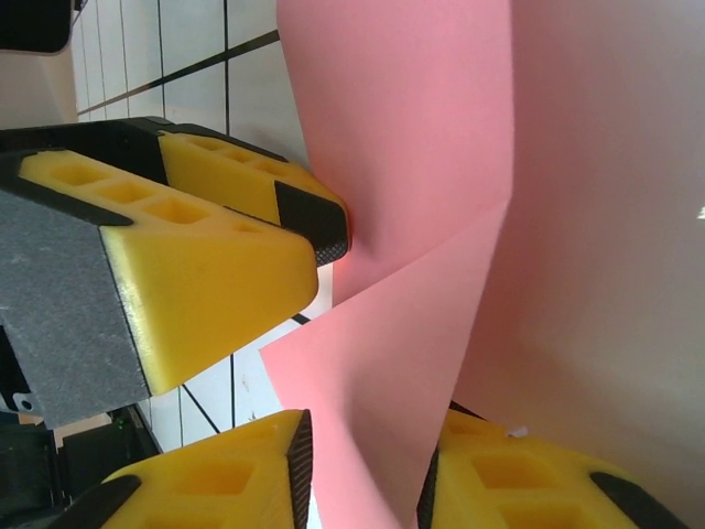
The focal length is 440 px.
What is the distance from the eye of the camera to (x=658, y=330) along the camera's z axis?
0.070 meters

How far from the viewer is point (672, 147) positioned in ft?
0.217

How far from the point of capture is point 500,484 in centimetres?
7.0

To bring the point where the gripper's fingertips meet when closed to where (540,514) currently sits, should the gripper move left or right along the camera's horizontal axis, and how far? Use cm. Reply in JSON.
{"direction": "right", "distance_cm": 2.3}

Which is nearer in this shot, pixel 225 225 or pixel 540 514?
pixel 540 514

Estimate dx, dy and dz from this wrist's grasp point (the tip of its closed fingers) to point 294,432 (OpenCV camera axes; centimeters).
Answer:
(-1.2, -0.5, -1.5)

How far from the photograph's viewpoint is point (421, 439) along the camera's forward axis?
3.19 inches

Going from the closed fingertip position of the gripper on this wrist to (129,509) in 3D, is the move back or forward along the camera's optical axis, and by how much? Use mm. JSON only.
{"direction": "back", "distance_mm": 37}

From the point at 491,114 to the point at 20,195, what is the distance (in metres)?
0.090

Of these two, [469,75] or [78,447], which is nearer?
[469,75]

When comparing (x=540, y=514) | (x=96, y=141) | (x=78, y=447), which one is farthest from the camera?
(x=78, y=447)

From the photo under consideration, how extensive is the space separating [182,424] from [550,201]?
31.6 cm

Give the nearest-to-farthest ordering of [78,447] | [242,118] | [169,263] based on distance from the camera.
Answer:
[169,263] < [242,118] < [78,447]

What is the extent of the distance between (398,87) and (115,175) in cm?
6.9

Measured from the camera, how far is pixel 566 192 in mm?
80

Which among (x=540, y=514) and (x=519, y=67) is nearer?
(x=540, y=514)

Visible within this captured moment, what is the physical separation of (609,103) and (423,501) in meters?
0.078

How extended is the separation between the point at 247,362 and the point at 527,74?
0.171 metres

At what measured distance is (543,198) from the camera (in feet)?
0.273

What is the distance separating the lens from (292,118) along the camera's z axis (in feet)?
0.496

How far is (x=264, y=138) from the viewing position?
0.169 m

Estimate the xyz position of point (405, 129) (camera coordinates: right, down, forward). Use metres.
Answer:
(0.013, -0.035, 0.108)

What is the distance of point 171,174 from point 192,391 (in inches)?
7.90

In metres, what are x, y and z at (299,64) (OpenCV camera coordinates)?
(-0.017, -0.067, 0.142)

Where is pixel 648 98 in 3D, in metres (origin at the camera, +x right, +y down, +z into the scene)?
(0.047, -0.027, 0.068)

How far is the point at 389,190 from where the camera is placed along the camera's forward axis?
0.115m

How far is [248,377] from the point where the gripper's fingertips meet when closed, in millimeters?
127
